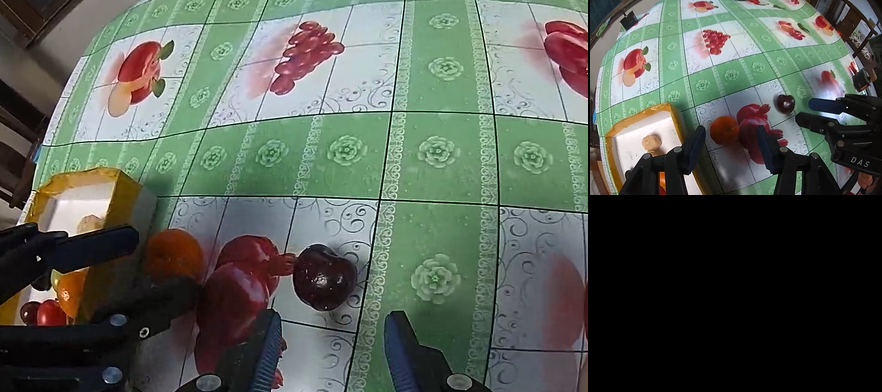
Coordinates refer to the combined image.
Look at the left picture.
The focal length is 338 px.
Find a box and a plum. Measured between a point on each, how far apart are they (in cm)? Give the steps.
Box: at (123, 189), depth ≈ 19.3 cm
Plum: at (324, 275), depth ≈ 14.3 cm
Difference across the image ≈ 14.3 cm
Depth difference = 19.3 − 14.3 = 5.0 cm
Total distance = √(difference across the image² + depth difference²) = √(14.3² + 5.0²) = 15.1 cm
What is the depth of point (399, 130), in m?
0.18
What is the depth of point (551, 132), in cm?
15.4
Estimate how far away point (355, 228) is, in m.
0.17
